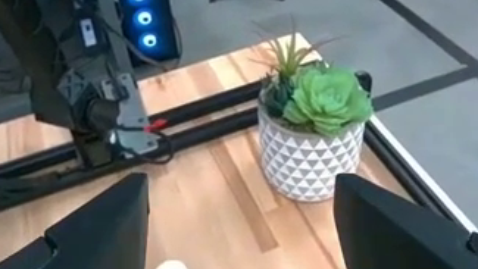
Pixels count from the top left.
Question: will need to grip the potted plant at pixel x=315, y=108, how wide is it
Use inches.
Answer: 5 in

